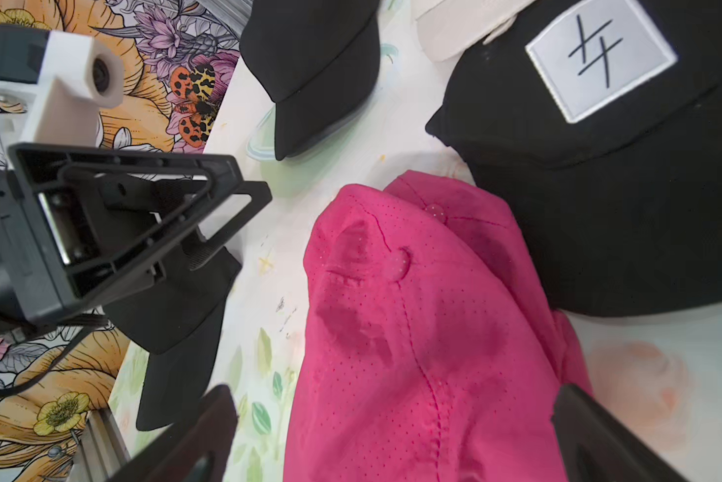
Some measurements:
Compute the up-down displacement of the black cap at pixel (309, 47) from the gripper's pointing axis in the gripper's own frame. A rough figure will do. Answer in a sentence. You need 71 millimetres up.
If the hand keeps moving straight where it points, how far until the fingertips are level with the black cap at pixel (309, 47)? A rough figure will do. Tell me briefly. Roughly 359 millimetres ahead of the tips.
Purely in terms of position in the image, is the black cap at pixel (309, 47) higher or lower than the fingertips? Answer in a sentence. In the image, the black cap at pixel (309, 47) appears higher than the fingertips.
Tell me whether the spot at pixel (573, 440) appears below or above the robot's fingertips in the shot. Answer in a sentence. In the shot, the spot at pixel (573, 440) is below the robot's fingertips.
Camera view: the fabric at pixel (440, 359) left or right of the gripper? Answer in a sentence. The answer is right.
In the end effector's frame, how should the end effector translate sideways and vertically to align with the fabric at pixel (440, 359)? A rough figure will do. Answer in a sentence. Shift 18 millimetres right and 26 millimetres down.
